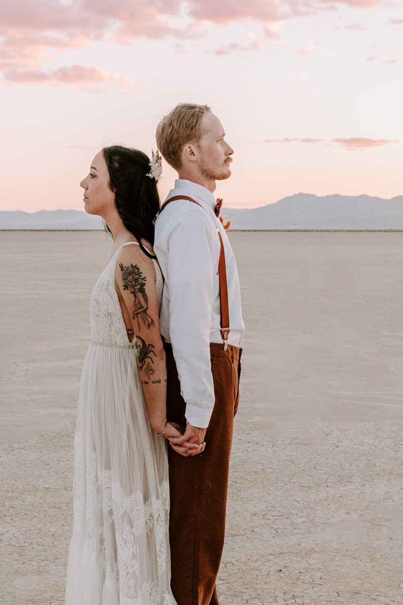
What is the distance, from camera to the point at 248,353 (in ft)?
37.0

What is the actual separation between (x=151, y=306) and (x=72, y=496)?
2.66 meters

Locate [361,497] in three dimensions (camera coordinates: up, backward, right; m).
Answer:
(-1.17, -5.62, 0.96)

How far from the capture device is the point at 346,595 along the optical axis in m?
4.21

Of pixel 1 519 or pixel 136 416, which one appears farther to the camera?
pixel 1 519

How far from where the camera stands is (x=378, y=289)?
2202 cm

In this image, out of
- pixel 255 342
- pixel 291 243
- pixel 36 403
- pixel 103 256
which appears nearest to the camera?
pixel 36 403

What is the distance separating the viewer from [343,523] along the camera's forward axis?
5.13 metres

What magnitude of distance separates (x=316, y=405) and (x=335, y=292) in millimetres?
12909

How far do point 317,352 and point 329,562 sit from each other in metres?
7.05

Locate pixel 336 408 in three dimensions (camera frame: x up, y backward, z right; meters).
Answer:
(-0.94, -8.18, 1.19)

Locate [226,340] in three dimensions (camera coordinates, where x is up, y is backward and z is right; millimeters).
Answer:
(-138, -3319, 89)

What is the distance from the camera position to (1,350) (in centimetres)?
1148

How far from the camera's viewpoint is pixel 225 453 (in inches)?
133

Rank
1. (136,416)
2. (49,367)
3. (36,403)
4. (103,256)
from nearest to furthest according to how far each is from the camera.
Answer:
(136,416)
(36,403)
(49,367)
(103,256)

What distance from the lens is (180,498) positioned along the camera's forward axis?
339cm

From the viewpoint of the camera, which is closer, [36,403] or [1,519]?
[1,519]

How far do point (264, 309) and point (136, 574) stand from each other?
1345cm

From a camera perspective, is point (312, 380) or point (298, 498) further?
point (312, 380)

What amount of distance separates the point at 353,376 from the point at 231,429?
6.59 meters

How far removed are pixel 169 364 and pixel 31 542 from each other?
6.33 ft

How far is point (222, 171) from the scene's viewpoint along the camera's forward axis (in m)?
3.32

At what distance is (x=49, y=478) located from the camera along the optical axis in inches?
234
